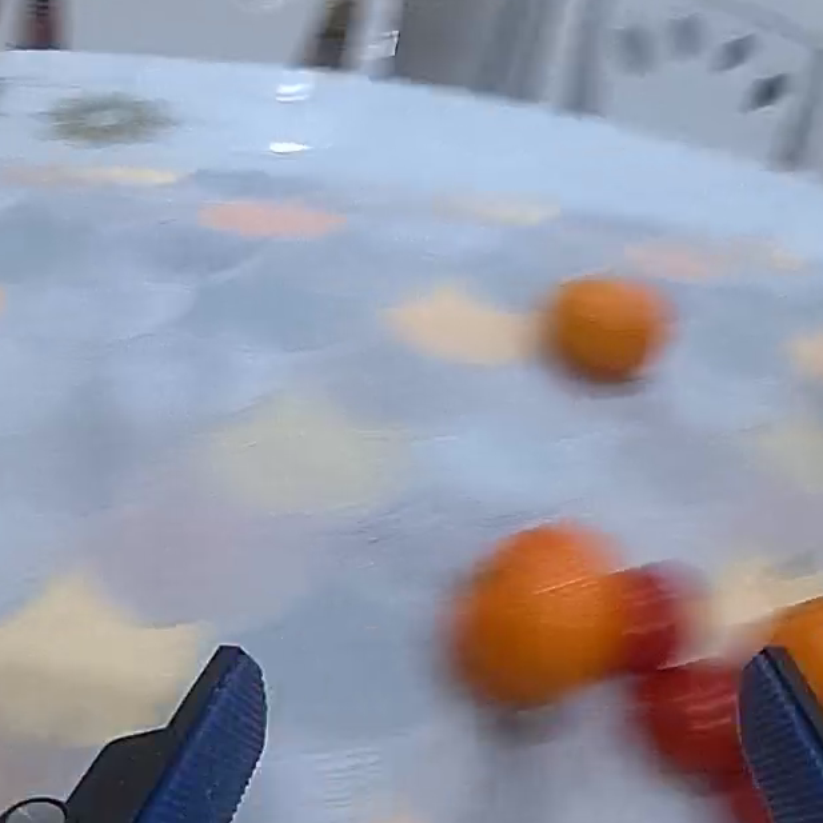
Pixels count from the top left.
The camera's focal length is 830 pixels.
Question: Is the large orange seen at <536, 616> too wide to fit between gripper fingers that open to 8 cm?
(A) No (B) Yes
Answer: (A) No

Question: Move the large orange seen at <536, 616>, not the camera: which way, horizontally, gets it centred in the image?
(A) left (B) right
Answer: (A) left

